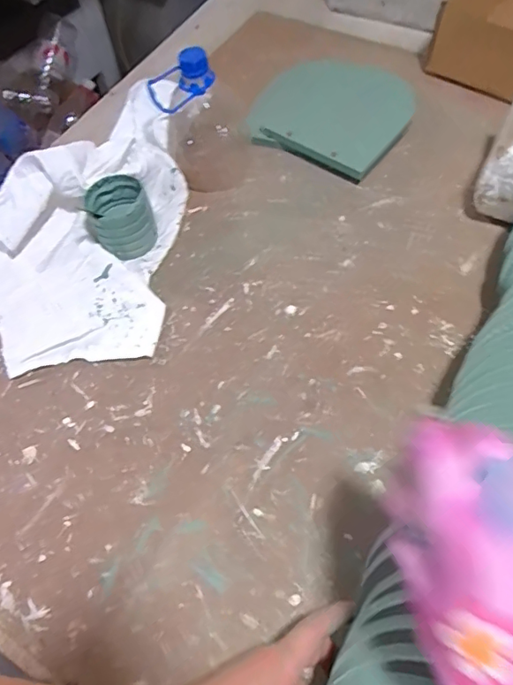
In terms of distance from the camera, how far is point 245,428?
1.493ft

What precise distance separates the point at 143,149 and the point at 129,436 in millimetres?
321

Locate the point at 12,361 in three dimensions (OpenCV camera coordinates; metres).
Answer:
(-0.240, 0.018, 0.500)

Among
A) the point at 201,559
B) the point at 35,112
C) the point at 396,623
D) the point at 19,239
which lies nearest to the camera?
the point at 396,623

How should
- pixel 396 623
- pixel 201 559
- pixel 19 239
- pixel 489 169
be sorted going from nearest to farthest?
pixel 396 623 → pixel 201 559 → pixel 489 169 → pixel 19 239

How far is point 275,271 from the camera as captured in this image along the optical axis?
1.777 feet

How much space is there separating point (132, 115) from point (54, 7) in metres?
1.166

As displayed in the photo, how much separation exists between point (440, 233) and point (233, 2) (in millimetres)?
588

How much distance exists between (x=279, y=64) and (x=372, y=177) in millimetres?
251

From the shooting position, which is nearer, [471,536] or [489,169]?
[471,536]

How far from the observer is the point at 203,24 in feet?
2.613

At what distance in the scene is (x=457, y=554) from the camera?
0.688 ft

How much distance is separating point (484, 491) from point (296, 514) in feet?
0.733

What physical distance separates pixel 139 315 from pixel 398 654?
37.3cm

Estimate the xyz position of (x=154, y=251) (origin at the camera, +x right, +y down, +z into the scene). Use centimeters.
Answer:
(-11.3, -10.2, 56.6)

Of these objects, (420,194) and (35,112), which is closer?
(420,194)

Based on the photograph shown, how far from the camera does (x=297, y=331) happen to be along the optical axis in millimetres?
505

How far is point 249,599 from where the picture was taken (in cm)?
38.4

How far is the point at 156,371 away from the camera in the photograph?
49.1 centimetres

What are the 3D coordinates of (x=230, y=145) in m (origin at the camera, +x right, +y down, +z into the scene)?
(-0.031, -0.238, 0.613)

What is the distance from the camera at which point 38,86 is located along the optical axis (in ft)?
5.046

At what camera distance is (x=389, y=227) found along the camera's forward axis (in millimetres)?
563

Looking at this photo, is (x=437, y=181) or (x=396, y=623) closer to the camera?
(x=396, y=623)
